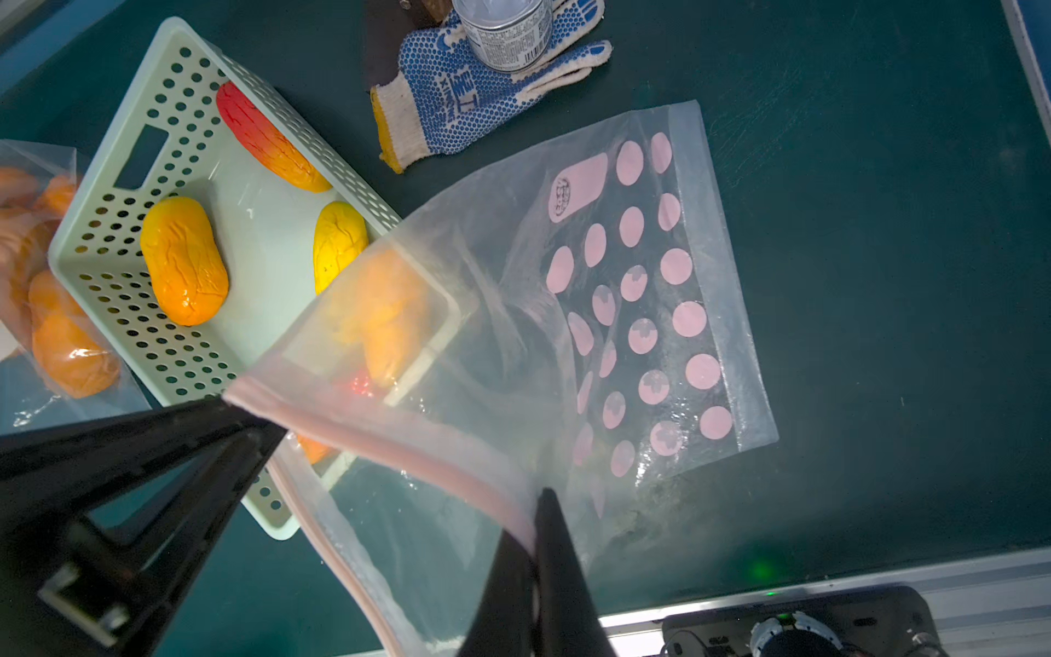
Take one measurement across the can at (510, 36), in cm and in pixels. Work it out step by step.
Physical size ≈ 6.8 cm
Opposite edges: (467, 36), (550, 36)
Size in the image = 550 - 467 = 83 px
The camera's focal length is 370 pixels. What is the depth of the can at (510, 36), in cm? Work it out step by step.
Depth = focal length * physical size / size in the image = 370 * 6.8 / 83 = 30.3 cm
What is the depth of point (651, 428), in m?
0.31
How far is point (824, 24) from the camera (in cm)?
27.7
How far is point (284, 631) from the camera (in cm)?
42.0
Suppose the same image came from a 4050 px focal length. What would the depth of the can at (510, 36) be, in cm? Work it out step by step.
Depth = focal length * physical size / size in the image = 4050 * 6.8 / 83 = 331.8 cm
